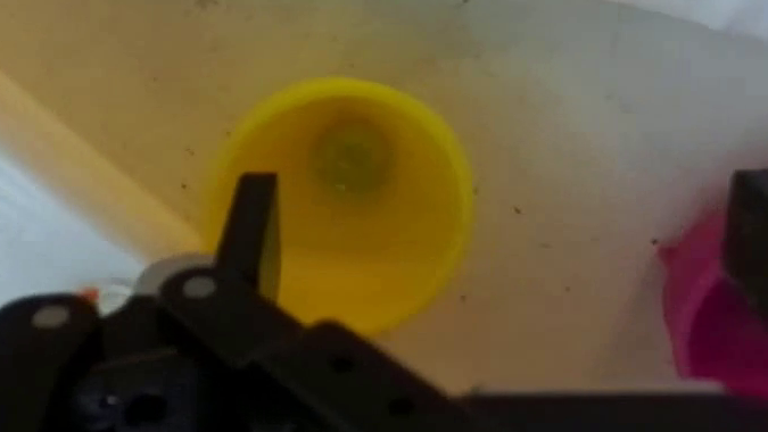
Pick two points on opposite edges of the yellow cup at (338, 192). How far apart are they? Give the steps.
True size ≈ 6.1 cm
Edge pixels: (250, 114), (443, 285)
Size in pixels = √((443 - 250)² + (285 - 114)²) = 258 px
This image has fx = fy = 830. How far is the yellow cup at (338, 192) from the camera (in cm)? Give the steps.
Depth = focal length · true size / size in pixels = 830 · 6.1 / 258 = 19.6 cm
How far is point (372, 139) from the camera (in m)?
0.205
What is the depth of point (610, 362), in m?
0.229
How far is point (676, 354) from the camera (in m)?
0.211
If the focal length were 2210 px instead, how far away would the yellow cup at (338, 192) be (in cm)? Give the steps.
Depth = focal length · true size / size in pixels = 2210 · 6.1 / 258 = 52.3 cm
